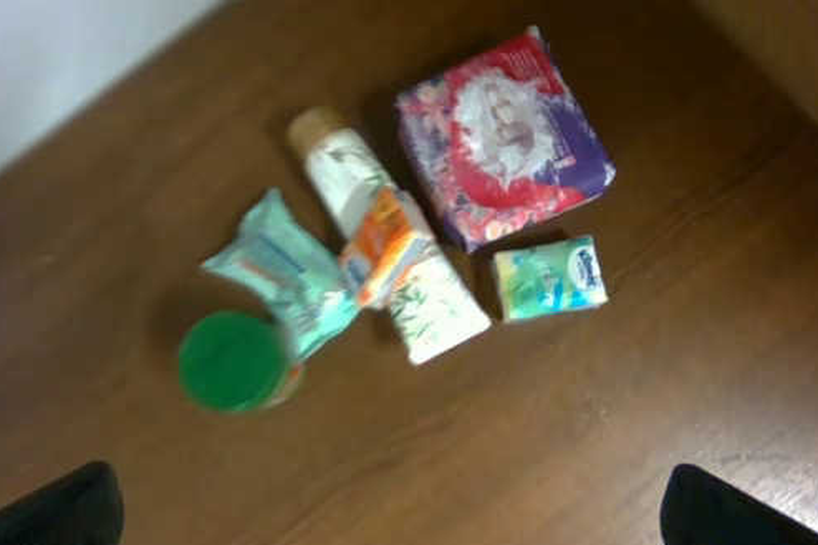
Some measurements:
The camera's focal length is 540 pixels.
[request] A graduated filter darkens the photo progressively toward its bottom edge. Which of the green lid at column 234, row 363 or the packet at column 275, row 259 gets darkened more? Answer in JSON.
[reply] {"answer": "the green lid"}
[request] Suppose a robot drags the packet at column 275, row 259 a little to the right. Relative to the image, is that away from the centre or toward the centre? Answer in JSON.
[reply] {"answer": "toward the centre"}
